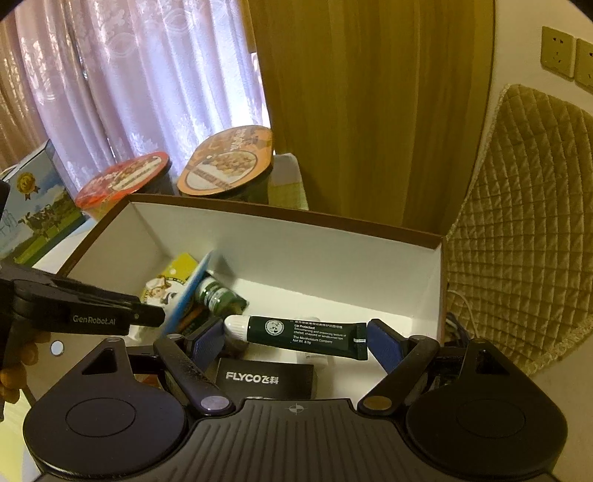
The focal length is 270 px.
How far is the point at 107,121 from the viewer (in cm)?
101.6

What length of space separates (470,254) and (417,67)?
425 millimetres

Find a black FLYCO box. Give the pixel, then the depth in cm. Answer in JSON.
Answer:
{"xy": [269, 378], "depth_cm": 19.7}

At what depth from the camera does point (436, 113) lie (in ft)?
1.566

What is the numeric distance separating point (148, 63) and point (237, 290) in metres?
1.245

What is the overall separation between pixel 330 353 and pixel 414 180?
59.0cm

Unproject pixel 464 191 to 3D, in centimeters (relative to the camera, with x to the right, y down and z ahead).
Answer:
(46.4, -17.8, 64.3)

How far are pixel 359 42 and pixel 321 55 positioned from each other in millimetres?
73

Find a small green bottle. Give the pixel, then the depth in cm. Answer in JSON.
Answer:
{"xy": [217, 295], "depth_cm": 27.1}

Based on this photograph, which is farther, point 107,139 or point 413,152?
point 107,139

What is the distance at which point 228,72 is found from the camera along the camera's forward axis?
0.987m

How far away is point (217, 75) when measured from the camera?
3.240ft

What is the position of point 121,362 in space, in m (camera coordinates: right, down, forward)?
(-0.052, 0.032, 0.067)

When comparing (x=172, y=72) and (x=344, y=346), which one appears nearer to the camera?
(x=344, y=346)

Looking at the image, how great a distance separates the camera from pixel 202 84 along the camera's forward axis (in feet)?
3.321

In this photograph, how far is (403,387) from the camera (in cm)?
6.3

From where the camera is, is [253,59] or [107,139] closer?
[253,59]

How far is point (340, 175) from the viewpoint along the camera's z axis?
573 mm

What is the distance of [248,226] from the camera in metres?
0.244

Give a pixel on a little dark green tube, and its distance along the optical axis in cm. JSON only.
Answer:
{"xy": [308, 336], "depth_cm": 13.2}
